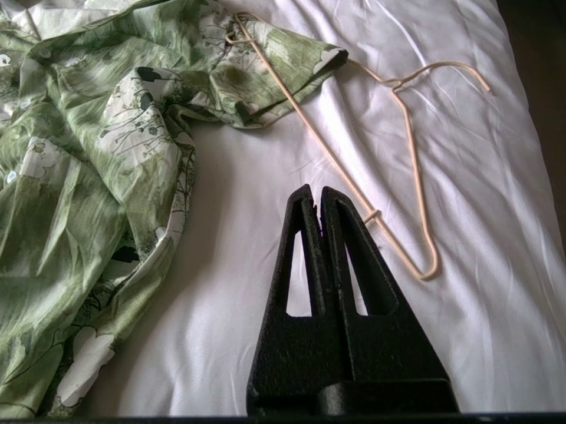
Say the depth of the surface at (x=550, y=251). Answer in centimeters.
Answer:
It's about 32.2 centimeters away.
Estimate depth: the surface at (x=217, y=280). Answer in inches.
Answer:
11.8 inches.
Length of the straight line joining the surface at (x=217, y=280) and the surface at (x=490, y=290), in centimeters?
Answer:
Somewhere around 21.4 centimeters.
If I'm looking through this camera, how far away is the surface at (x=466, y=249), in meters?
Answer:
Close to 0.307 meters.
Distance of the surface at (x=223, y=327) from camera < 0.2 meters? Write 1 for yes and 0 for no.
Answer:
0
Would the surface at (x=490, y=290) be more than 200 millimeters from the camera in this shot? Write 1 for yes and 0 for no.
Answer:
1
